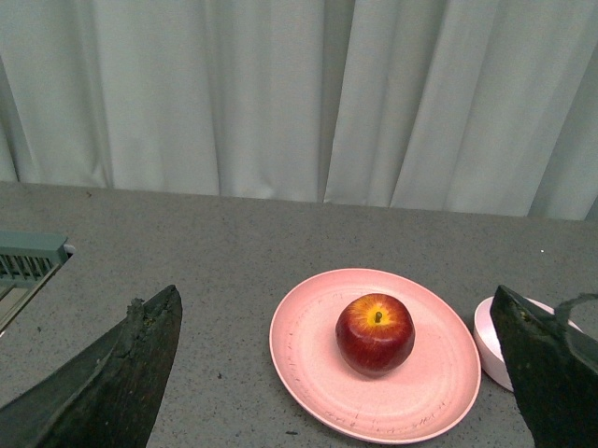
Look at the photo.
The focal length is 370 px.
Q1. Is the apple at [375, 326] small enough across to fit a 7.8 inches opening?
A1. yes

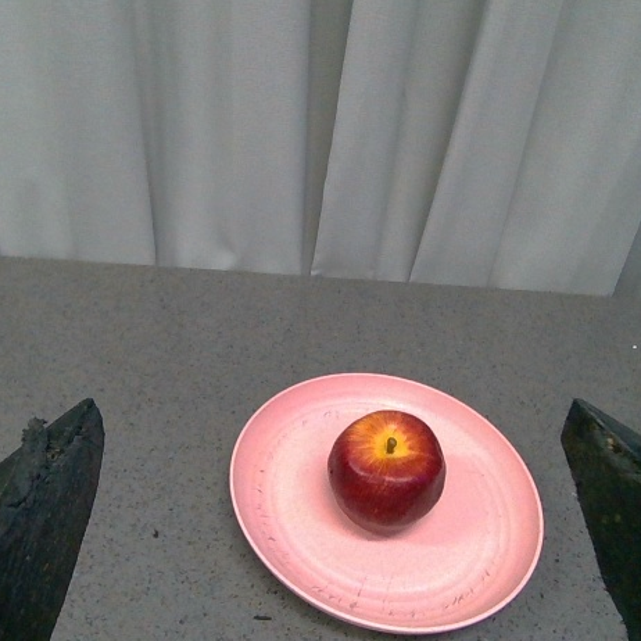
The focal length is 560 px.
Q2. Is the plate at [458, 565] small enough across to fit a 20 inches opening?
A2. yes

